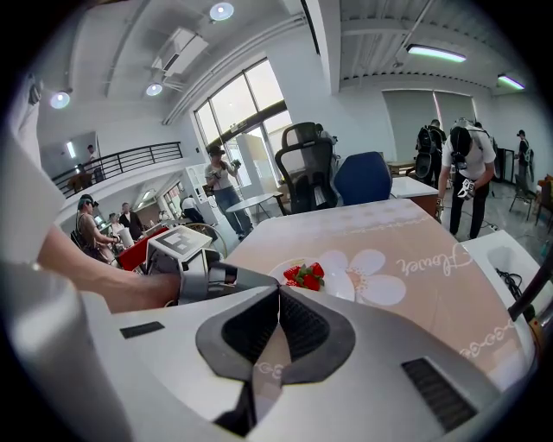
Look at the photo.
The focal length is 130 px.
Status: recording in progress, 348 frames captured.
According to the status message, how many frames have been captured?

348 frames.

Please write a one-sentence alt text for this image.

A gripper points toward red items on a table covered with a floral cloth in a busy, white-walled room.

From where this photo was taken, how far away is the point at (303, 274)? I need it in centimeters. Answer in JSON.

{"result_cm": 19.0}

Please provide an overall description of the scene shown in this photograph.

The photograph shows a bright, spacious indoor room seen through a wide-angle lens, with a gripper in the foreground facing a table. A small group of red items with some green rests on the table, and office chairs stand behind it. Several people are standing or working in the background, near large windows and a raised area with a railing.

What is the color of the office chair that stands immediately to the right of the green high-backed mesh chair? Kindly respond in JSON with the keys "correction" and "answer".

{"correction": "The high-backed mesh chair is black, not green.", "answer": "The chair to its right is blue."}

